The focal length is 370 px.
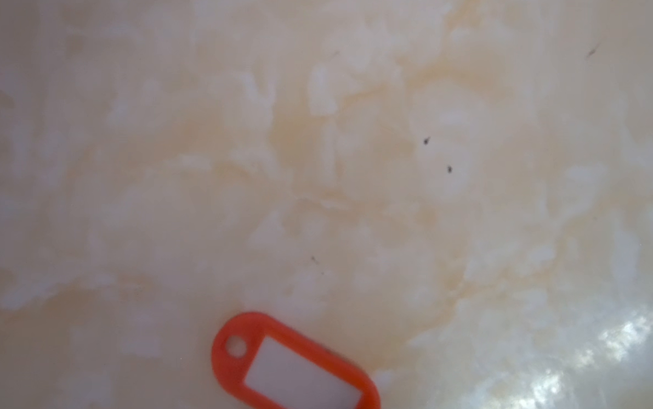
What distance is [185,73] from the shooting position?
0.333ft

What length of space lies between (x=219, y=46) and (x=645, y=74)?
11.3 centimetres

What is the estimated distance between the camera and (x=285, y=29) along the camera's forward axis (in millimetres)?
100

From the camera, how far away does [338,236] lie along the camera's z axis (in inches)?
3.92

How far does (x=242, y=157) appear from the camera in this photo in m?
0.101

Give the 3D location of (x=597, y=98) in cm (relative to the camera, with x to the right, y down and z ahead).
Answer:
(7.3, -2.6, 9.5)

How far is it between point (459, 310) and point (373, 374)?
29mm

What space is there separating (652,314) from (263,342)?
0.353 feet

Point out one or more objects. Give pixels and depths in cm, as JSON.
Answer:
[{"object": "orange-tagged key", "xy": [294, 379], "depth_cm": 9.9}]

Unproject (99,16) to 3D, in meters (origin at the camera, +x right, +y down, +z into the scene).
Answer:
(-0.058, -0.045, 0.103)

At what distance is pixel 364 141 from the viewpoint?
0.324 ft

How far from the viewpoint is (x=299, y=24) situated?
0.327 feet

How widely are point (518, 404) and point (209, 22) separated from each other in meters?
0.128

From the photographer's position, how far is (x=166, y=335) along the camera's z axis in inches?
4.03

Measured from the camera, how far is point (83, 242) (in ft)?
0.340
